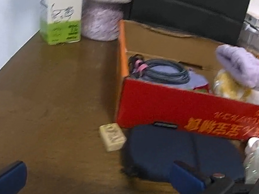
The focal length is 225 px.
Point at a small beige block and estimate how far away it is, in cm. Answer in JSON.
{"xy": [113, 136], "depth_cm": 24.8}
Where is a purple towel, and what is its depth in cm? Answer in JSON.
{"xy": [242, 66], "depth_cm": 28.5}
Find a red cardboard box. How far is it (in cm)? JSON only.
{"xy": [205, 112], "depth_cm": 24.5}
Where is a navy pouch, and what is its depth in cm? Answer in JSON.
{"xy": [176, 151], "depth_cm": 21.6}
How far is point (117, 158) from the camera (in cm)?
23.8
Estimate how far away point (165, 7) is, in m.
0.424
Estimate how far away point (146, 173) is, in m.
0.203
